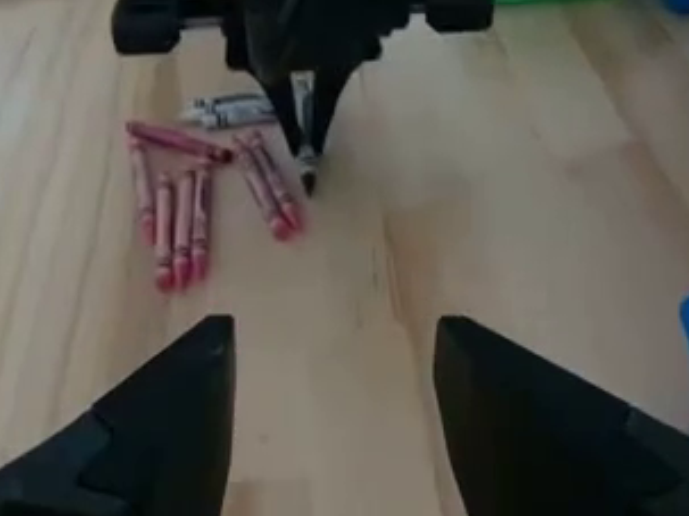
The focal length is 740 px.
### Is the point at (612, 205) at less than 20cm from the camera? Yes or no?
No

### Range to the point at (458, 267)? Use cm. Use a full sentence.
The depth of the point at (458, 267) is 35.1cm.

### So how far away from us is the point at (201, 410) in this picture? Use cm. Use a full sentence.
The point at (201, 410) has a depth from the camera of 7.6cm.

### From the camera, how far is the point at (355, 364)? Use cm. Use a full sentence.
The camera sees the point at (355, 364) at a depth of 32.3cm.

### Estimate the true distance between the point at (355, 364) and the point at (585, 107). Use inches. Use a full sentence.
A straight line from the point at (355, 364) to the point at (585, 107) would be 7.9in long.

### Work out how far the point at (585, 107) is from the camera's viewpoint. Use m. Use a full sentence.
In this image, the depth of the point at (585, 107) is roughly 0.412m.

